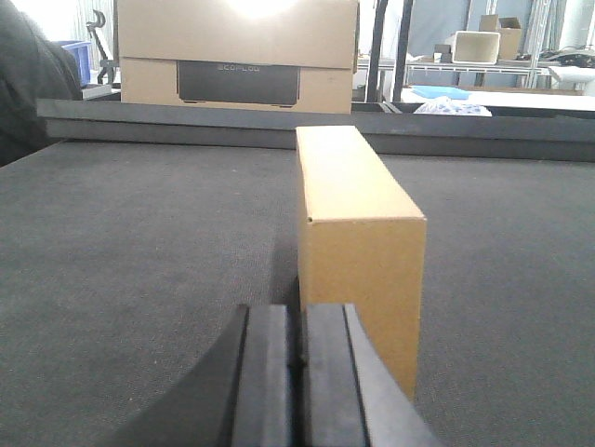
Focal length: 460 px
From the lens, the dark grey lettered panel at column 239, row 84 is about 94.0 centimeters away.
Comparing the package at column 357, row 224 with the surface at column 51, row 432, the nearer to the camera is the package at column 357, row 224.
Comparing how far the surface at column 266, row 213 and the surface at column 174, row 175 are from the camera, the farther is the surface at column 174, row 175.
